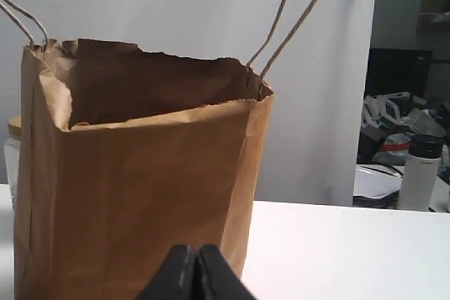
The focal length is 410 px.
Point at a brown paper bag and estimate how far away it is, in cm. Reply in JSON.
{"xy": [132, 207], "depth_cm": 24.9}
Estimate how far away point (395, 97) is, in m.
3.438
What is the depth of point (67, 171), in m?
0.234
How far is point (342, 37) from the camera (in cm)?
79.3
